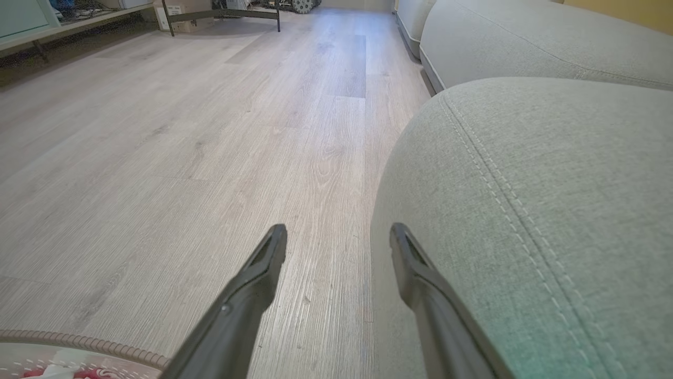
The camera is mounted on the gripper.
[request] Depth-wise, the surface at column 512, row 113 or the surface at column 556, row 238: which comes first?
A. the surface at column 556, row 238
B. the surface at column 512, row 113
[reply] A. the surface at column 556, row 238
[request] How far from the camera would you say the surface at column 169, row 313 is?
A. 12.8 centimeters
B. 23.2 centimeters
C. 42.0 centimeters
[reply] C. 42.0 centimeters
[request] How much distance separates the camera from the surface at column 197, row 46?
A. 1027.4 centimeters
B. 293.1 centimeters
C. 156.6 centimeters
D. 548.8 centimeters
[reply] C. 156.6 centimeters
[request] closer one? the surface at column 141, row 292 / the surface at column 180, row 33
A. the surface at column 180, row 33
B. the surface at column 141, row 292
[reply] B. the surface at column 141, row 292
